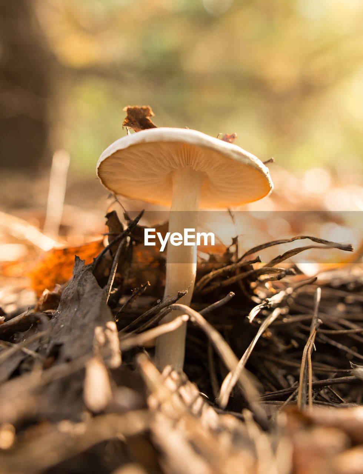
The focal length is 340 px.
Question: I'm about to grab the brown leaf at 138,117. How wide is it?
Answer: 1.0 centimetres

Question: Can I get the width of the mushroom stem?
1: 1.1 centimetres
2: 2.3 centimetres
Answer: 1

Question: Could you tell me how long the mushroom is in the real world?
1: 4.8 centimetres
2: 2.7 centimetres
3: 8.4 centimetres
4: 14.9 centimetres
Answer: 3

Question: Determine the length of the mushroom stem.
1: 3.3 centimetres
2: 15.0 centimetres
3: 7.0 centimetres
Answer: 3

